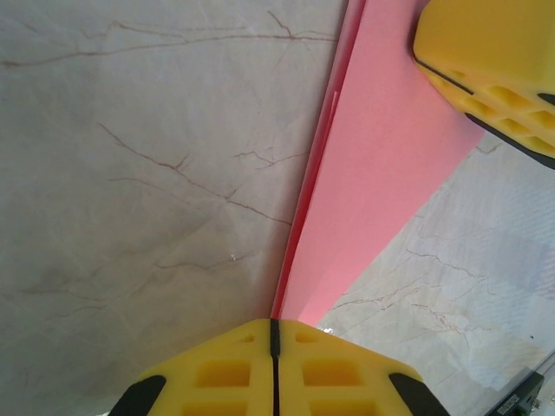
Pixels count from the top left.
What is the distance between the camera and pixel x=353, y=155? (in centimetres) around 10.0 cm
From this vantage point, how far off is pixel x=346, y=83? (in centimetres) around 9.0 cm
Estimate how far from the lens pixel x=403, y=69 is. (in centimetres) around 10.1 cm
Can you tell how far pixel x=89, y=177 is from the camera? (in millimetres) around 62 mm
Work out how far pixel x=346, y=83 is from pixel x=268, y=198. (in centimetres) around 3.7 cm
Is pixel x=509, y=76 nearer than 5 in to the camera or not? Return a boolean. true
